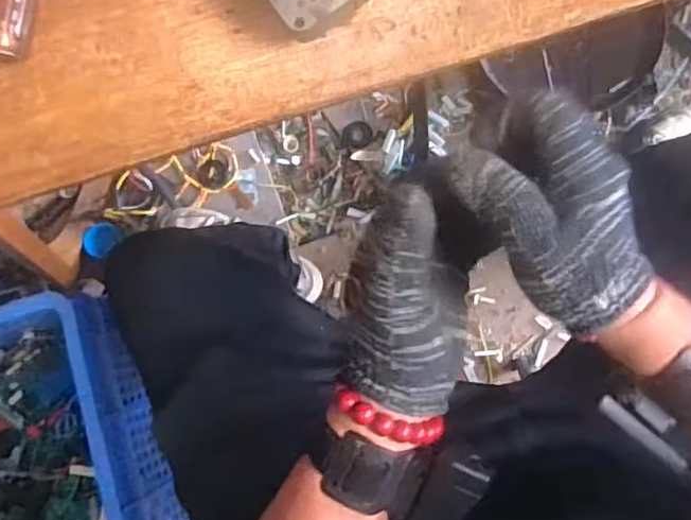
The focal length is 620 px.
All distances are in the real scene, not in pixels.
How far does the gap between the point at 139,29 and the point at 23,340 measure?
2.223 ft

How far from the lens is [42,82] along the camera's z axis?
0.382m

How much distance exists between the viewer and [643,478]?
1.226 ft

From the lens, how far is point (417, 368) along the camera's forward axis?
329 mm

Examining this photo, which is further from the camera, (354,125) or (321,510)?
(354,125)

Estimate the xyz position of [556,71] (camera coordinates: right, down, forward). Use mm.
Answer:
(372, -330, 1020)

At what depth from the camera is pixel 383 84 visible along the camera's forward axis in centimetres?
35.6

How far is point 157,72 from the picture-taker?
374 mm

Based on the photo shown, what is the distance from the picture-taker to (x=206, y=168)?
1.096 metres

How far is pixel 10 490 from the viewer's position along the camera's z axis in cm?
87.4

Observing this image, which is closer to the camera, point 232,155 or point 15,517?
point 15,517

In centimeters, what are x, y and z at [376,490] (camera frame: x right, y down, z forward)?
(1.9, 12.3, 35.1)

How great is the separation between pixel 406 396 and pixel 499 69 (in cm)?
82.4

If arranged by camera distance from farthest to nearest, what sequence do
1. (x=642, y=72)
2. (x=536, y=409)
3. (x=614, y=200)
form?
(x=642, y=72), (x=536, y=409), (x=614, y=200)

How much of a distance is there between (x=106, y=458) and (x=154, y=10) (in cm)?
48.6

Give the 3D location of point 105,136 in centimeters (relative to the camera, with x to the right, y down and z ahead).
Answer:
(-13.9, -7.4, 37.4)

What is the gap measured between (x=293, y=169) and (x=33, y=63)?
0.724 meters

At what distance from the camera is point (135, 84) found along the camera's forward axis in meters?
0.376

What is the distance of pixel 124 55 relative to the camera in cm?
37.7

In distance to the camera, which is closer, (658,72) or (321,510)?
(321,510)

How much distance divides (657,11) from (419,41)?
0.800 meters

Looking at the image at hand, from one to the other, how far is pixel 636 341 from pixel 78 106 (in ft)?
1.128

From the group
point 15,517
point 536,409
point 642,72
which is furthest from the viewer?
point 642,72
